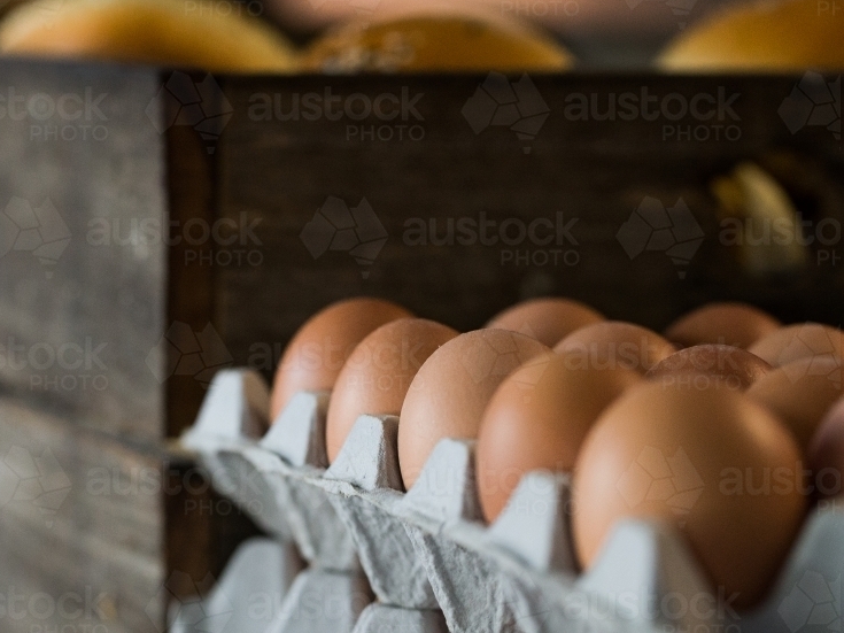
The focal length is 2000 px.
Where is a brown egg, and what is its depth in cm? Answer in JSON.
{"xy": [695, 480], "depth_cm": 39.0}
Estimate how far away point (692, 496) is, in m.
0.39
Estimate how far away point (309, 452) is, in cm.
50.1
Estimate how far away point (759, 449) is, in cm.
39.2
